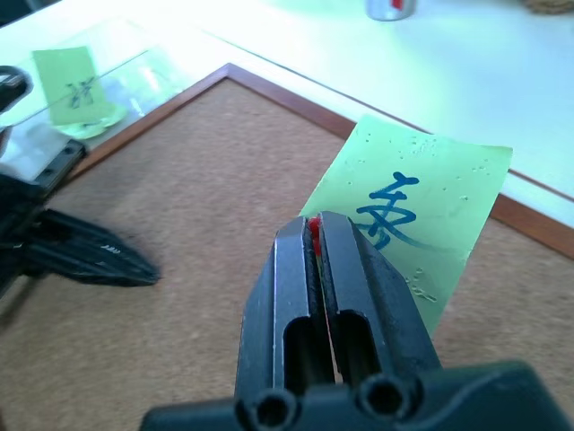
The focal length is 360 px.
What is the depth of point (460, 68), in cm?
32.5
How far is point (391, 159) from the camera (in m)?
0.122
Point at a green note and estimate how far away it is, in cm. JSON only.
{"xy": [419, 192], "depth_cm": 11.3}
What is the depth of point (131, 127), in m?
0.311
